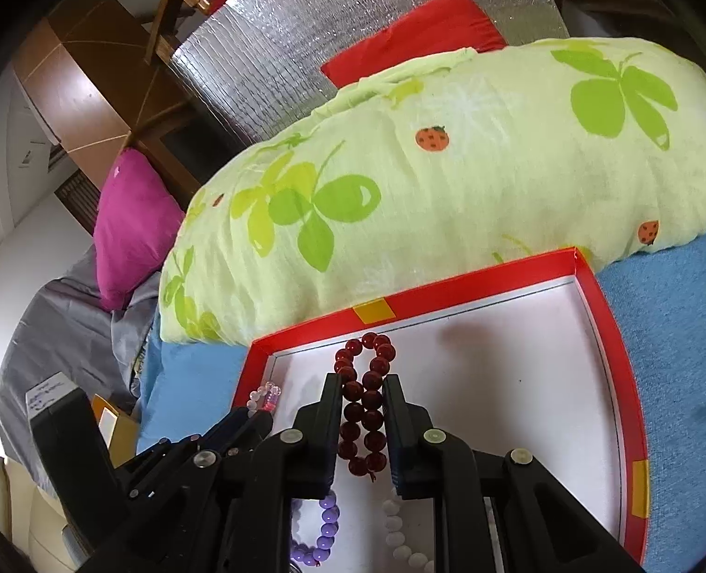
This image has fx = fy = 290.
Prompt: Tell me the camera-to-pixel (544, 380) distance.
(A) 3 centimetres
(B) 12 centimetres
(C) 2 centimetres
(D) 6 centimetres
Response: B

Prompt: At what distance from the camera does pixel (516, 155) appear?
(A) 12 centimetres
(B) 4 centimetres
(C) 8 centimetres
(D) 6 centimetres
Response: A

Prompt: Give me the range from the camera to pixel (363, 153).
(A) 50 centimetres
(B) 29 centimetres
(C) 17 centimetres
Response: C

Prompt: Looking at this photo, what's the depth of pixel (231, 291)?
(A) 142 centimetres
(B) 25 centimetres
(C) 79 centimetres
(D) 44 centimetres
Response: B

